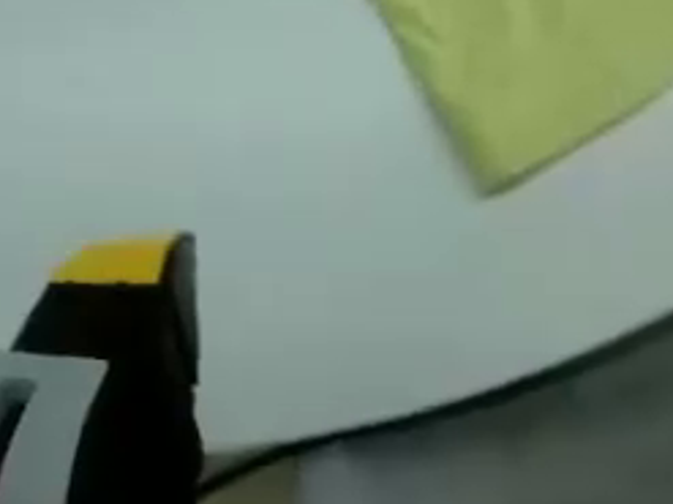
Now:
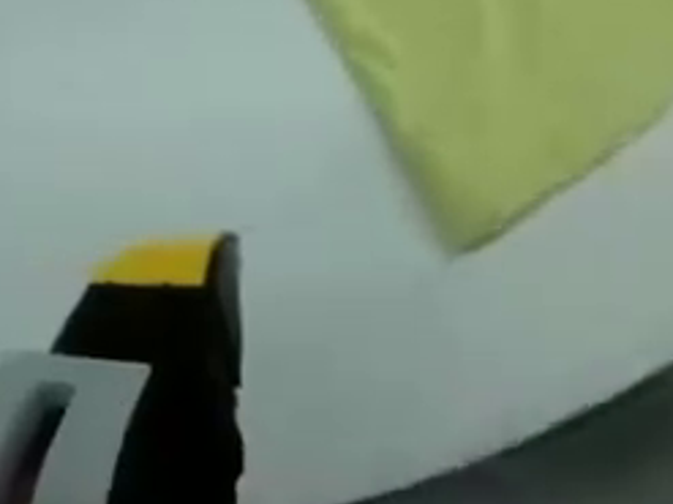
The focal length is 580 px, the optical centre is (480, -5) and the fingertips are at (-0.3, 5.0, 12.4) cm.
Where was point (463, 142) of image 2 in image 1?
[492, 105]
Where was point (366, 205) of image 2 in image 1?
[406, 155]
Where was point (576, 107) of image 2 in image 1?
[591, 81]
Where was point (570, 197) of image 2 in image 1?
[584, 155]
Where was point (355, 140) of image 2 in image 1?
[397, 101]
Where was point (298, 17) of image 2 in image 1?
out of view
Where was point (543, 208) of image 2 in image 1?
[561, 162]
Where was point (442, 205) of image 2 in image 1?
[472, 156]
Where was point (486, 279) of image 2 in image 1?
[509, 221]
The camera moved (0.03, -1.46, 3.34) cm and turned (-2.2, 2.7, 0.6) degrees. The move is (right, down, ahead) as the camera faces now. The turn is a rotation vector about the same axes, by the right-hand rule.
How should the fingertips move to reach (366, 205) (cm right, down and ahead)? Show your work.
Same point in image 1: (406, 155)
Lens distortion: too large to triangulate
Depth ~ 16.1 cm
Right of the camera ~ -3.4 cm
Down from the camera ~ 6.2 cm
From the fingertips = (right, down, depth) - fingertips = (-3.4, 6.2, 16.1) - (-0.3, 5.0, 12.4) = (-3.1, 1.2, 3.7) cm
Between the fingers? no
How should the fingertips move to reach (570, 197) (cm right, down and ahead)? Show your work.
Same point in image 1: (584, 155)
Lens distortion: small
Without the rotation = (584, 155) rotated by (2.2, -2.7, -0.6) degrees = (557, 129)
Shift in y = 129 - 197 = -68 px
Pixels from centre = 129 - (-5) = 134 px
Depth = (focal length * move down - pixels from centre * move ahead) / shift = (580 * (-1.46) - 134 * 3.34) / (-68) = (-846.8 - 447.56) / (-68) = -1294.36 / (-68) = 19.0 cm
Right of the camera ~ 3.1 cm
Down from the camera ~ 7.0 cm
From the fingertips = (right, down, depth) - fingertips = (3.1, 7.0, 19.0) - (-0.3, 5.0, 12.4) = (3.4, 2.0, 6.6) cm
Between the fingers? no
